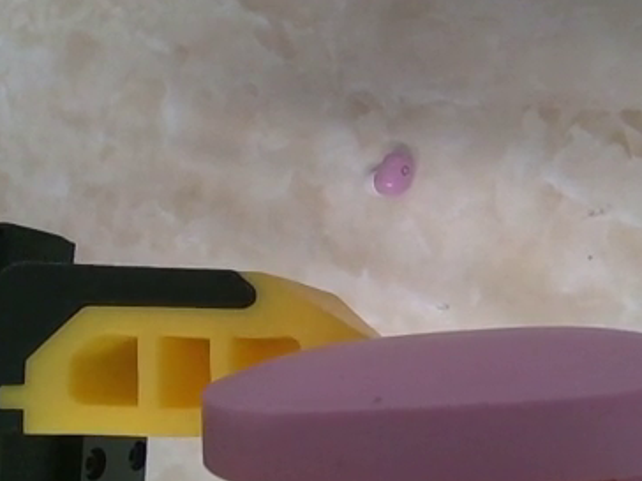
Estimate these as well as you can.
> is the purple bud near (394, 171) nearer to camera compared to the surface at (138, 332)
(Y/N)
N
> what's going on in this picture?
a yellow and black gripper is next to a big flat pinkish-purple object, with a tiny purple item lying on a mottled beige surface.
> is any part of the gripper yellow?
yes, it is
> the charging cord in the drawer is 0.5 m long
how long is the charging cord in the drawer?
the charging cord in the drawer is 0.5 m long.
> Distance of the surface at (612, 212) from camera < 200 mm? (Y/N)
N
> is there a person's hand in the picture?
no, there isn't
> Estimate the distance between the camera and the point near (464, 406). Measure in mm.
62
